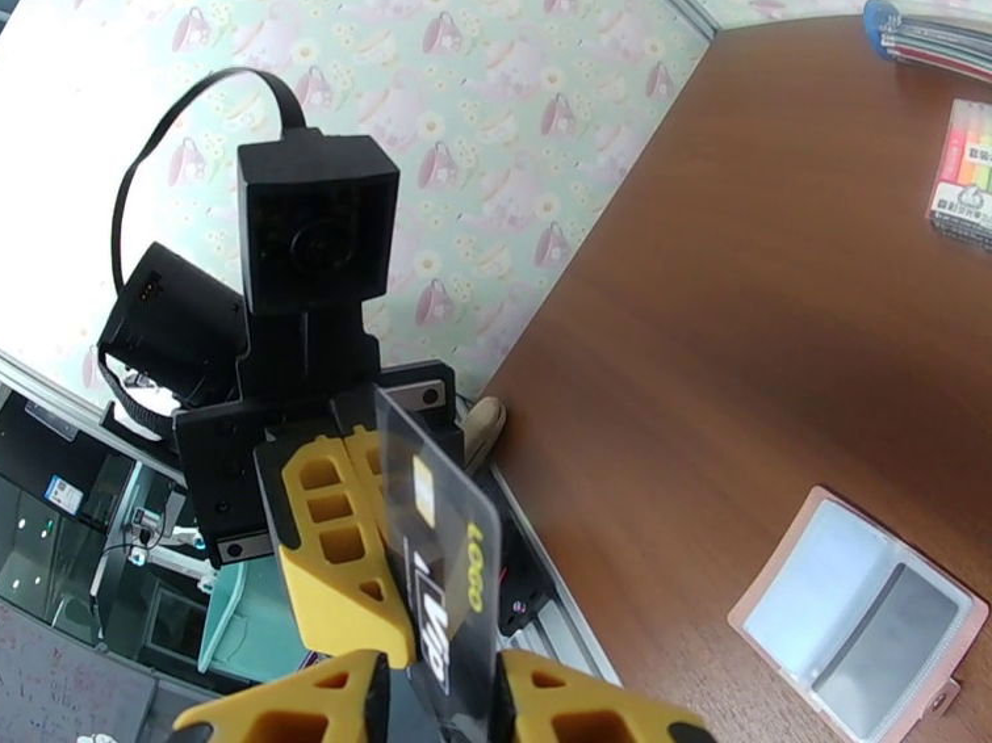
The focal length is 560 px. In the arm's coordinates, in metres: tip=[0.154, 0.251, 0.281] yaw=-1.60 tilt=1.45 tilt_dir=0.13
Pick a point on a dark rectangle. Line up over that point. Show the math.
Dark rectangle: at (869, 660)
Spot straight below the gripper: (468, 655)
Error right in the image ≈ 0.021 m
Error up in the image ≈ 0.021 m
Image right, in the arm's axes = (cos(yaw), sin(yaw)) = (cos(-1.60), sin(-1.60)) = (-0.029, -1.000)
Image up, in the arm's axes = (-sin(yaw), cos(yaw)) = (1.000, -0.029)
Move = error right * image right + error up * image up = 0.021 * (-0.029, -1.000) + 0.021 * (1.000, -0.029) = (0.020, -0.022) m
New position = tip + move = (0.154, 0.251) + (0.020, -0.022) = (0.174, 0.229) m
Length of the move = sqrt(0.020^2 + (-0.022)^2) = 0.030 m
Lined up before the move (within 0.02 m)? 0.030 >= 0.02, so no
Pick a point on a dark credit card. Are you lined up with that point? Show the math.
Dark credit card: at (446, 545)
Spot straight below the gripper: (468, 655)
Error right in the image ≈ 0.009 m (measured in the arm's xy plane; from this camera angle, the point appears left of the landing spot)
Error up in the image ≈ 0.015 m
Image right, in the arm's axes = (cos(yaw), sin(yaw)) = (cos(-1.60), sin(-1.60)) = (-0.029, -1.000)
Image up, in the arm's axes = (-sin(yaw), cos(yaw)) = (1.000, -0.029)
Move = error right * image right + error up * image up = 0.009 * (-0.029, -1.000) + 0.015 * (1.000, -0.029) = (0.015, -0.009) m
New position = tip + move = (0.154, 0.251) + (0.015, -0.009) = (0.169, 0.242) m
Length of the move = sqrt(0.015^2 + (-0.009)^2) = 0.017 m
Lined up (within 0.02 m)? 0.017 < 0.02, so yes
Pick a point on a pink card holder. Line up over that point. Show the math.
Pink card holder: at (866, 628)
Spot straight below the gripper: (468, 655)
Error right in the image ≈ 0.027 m
Error up in the image ≈ 0.040 m
Image right, in the arm's axes = (cos(yaw), sin(yaw)) = (cos(-1.60), sin(-1.60)) = (-0.029, -1.000)
Image up, in the arm's axes = (-sin(yaw), cos(yaw)) = (1.000, -0.029)
Move = error right * image right + error up * image up = 0.027 * (-0.029, -1.000) + 0.040 * (1.000, -0.029) = (0.039, -0.028) m
New position = tip + move = (0.154, 0.251) + (0.039, -0.028) = (0.193, 0.223) m
Length of the move = sqrt(0.039^2 + (-0.028)^2) = 0.048 m
Lined up before the move (within 0.02 m)? 0.048 >= 0.02, so no
